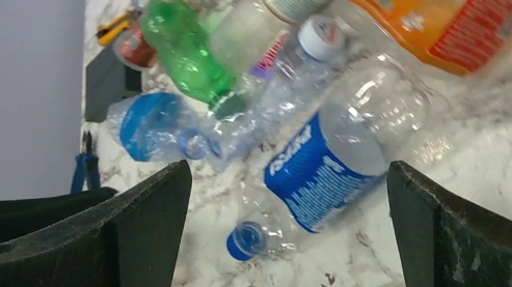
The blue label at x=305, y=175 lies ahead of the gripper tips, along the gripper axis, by 0.070 m.
